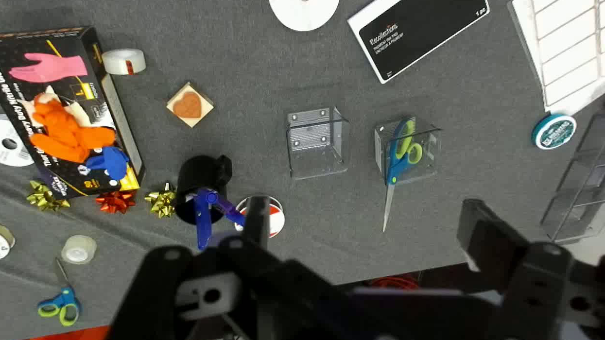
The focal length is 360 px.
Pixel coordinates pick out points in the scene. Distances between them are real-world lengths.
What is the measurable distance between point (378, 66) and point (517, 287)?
1.764 feet

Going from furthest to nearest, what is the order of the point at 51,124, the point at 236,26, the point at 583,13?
the point at 583,13 > the point at 236,26 > the point at 51,124

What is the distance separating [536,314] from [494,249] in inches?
2.25

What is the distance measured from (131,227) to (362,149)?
0.47 metres

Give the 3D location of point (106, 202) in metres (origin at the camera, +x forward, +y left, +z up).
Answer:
(0.631, 0.347, -0.057)

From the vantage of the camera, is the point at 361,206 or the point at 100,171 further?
the point at 361,206

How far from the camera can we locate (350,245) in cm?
83.8

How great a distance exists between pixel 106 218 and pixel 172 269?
26.36 inches

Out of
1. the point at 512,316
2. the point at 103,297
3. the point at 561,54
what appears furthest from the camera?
the point at 103,297

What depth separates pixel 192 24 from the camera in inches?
20.21

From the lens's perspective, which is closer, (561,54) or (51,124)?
(51,124)

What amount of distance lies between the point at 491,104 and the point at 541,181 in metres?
0.29

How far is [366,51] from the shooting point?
56.9cm

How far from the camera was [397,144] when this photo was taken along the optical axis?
61.4 cm

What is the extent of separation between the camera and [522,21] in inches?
22.66

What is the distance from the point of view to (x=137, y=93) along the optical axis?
0.56 meters

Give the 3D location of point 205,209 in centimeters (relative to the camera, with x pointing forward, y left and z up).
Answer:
(58.4, 15.9, -6.4)

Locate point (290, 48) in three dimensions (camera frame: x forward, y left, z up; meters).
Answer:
(0.557, 0.018, 0.189)

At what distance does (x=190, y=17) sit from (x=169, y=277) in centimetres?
49.5

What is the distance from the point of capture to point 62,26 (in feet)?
1.60

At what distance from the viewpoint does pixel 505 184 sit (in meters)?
0.81

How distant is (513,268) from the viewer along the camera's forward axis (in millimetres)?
122

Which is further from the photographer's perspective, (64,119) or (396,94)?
(396,94)
